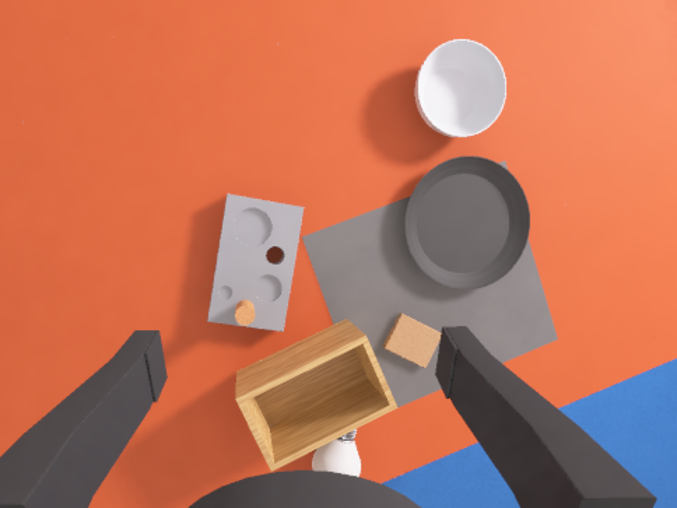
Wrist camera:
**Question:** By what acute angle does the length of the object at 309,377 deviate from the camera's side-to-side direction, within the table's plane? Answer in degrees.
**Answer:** 24

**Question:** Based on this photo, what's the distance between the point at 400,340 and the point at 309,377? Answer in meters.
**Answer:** 0.116

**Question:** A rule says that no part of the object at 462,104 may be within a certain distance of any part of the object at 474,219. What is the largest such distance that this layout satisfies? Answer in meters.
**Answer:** 0.022

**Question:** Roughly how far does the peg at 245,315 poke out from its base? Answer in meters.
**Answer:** 0.036

